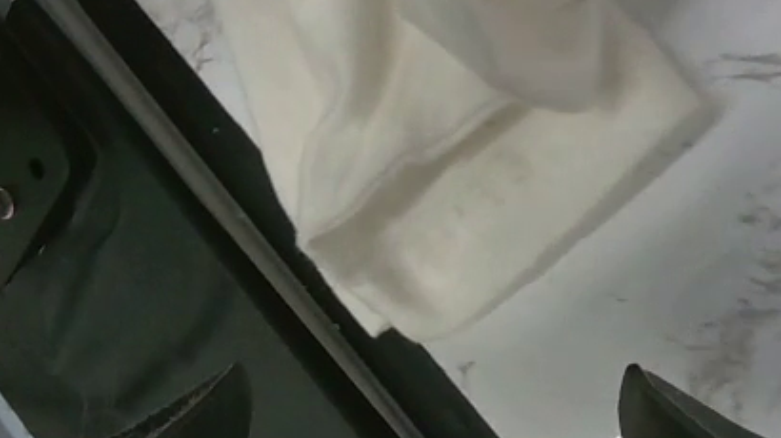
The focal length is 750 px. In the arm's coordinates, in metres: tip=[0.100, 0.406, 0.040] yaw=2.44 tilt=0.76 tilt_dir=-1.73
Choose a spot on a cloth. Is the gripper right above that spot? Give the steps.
Cloth: pixel (456, 103)
Spot straight below the gripper: (491, 345)
Offset right in the picture ≈ -0.007 m
Offset up in the picture ≈ 0.056 m
Picture right, in the arm's axes = (cos(yaw), sin(yaw)) = (cos(2.44), sin(2.44)) = (-0.764, 0.645)
Picture up, in the arm's axes = (-sin(yaw), cos(yaw)) = (-0.645, -0.764)
Move = offset right * picture right + offset up * picture up = -0.007 * (-0.764, 0.645) + 0.056 * (-0.645, -0.764) = (-0.031, -0.047) m
New position = tip + move = (0.100, 0.406) + (-0.031, -0.047) = (0.069, 0.359) m
Length of the move = sqrt((-0.031)^2 + (-0.047)^2) = 0.056 m
Lined up (within 0.02 m)? 0.056 >= 0.02, so no
